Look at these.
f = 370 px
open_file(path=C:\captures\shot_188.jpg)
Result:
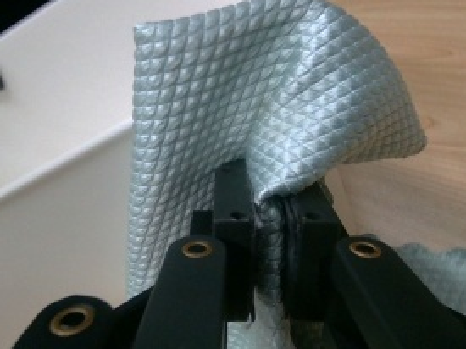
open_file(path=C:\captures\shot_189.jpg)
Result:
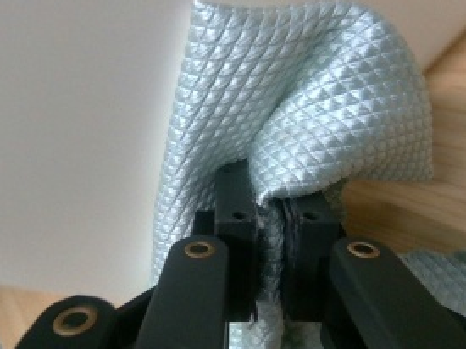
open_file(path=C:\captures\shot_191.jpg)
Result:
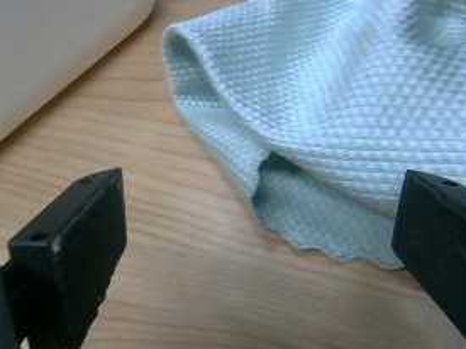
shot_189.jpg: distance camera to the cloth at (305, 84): 87 mm.
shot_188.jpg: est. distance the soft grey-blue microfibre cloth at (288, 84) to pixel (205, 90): 20 mm.
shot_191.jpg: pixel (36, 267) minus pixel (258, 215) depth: -62 mm.
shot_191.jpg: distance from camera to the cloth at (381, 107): 115 mm.
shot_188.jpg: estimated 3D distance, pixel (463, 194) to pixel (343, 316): 163 mm.
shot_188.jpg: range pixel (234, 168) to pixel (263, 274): 28 mm.
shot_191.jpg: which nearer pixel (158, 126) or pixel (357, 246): Pixel (357, 246).
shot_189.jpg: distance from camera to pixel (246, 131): 92 mm.
